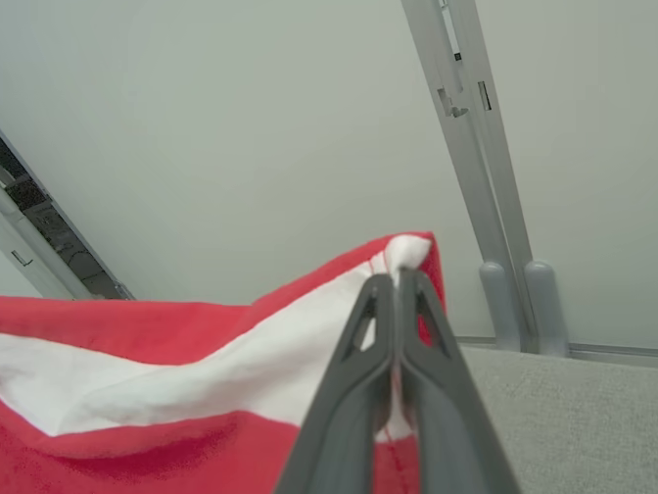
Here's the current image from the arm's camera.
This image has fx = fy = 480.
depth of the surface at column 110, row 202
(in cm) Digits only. 111.0
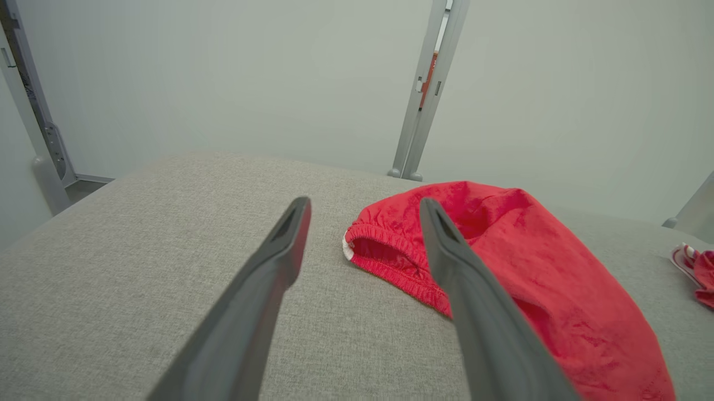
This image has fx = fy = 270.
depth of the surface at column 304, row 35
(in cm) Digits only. 63.5
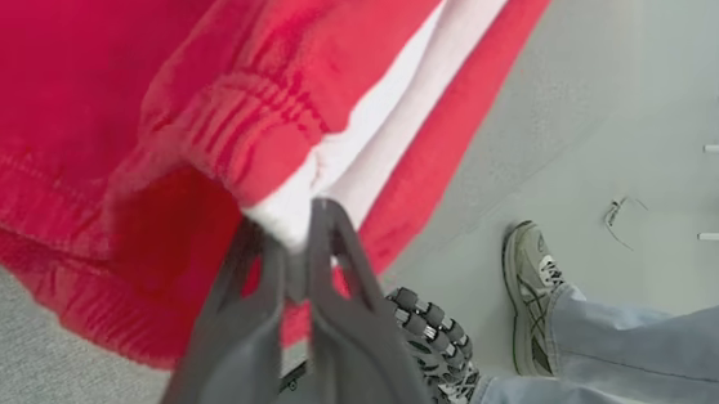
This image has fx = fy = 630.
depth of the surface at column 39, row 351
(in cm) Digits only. 21.8
